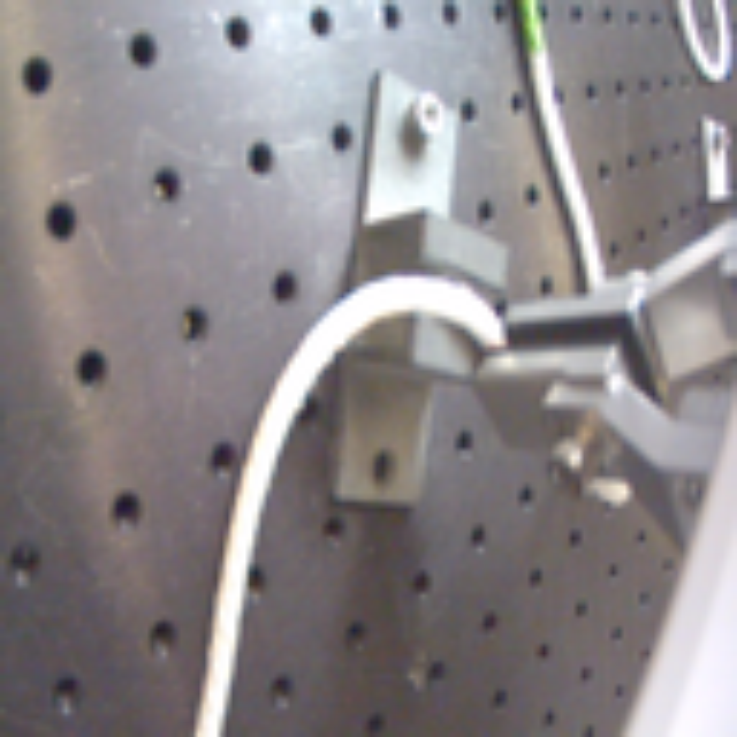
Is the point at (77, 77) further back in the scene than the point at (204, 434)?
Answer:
No
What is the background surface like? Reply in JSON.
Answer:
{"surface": "metal panel with rows of holes", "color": "grey"}
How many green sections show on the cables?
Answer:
There is one green section, near the top of the photo.
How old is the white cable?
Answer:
I can't tell the cable's age from the photo.
